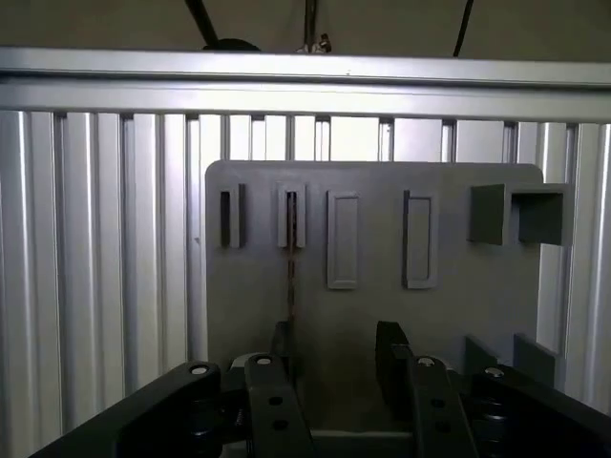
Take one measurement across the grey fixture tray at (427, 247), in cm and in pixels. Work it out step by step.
Actual size ~ 20.6 cm
Edges: (207, 294), (536, 298)
Size in the image = sqrt((536 - 207)**2 + (298 - 294)**2) = 329 px
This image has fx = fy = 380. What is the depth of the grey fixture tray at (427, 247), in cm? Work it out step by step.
Depth = focal length * actual size / size in the image = 380 * 20.6 / 329 = 23.8 cm
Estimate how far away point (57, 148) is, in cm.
22.9
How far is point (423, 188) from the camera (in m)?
0.227
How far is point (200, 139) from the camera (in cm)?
23.0
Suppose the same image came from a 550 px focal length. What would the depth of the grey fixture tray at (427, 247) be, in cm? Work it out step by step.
Depth = focal length * actual size / size in the image = 550 * 20.6 / 329 = 34.4 cm
